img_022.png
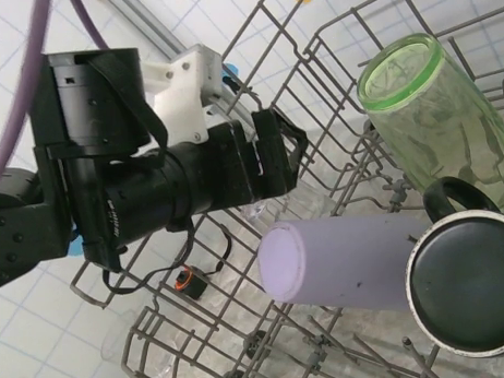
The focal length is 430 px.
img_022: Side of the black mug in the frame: right.
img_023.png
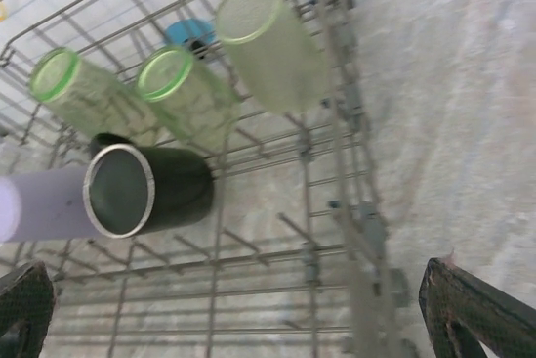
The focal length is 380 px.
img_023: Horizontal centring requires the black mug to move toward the right.
